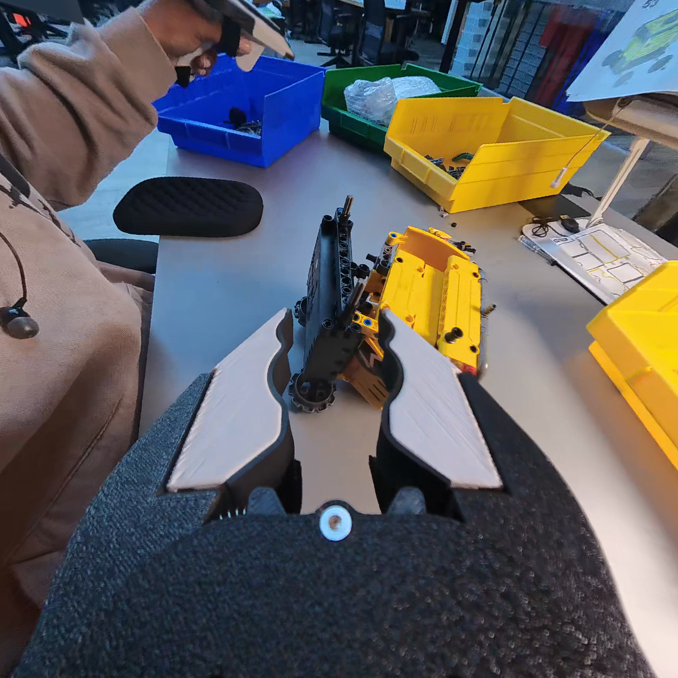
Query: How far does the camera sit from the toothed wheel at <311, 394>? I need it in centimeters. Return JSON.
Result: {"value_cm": 20.9}
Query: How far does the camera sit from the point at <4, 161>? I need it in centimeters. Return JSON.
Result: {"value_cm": 20.1}
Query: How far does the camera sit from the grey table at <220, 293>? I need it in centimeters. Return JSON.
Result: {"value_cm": 30.8}
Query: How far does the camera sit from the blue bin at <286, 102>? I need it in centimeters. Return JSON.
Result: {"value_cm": 47.9}
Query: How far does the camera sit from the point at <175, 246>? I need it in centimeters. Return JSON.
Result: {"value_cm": 35.0}
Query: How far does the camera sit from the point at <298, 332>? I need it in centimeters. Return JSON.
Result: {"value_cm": 28.4}
